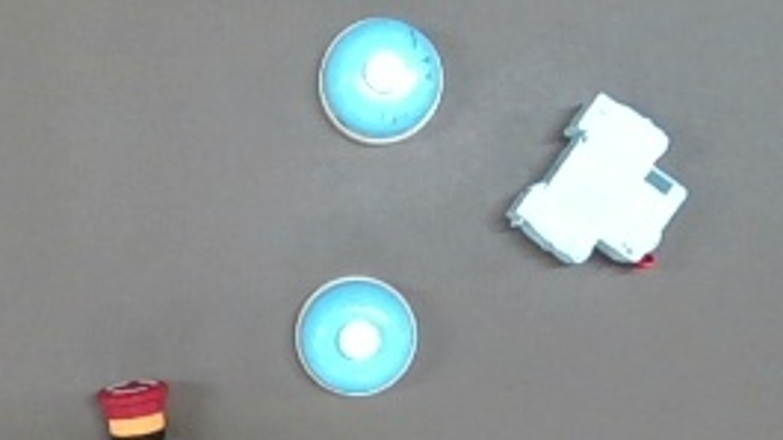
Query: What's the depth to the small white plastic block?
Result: Somewhere near 22.6 in.
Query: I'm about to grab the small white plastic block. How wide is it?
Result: I'd estimate 2.5 in.
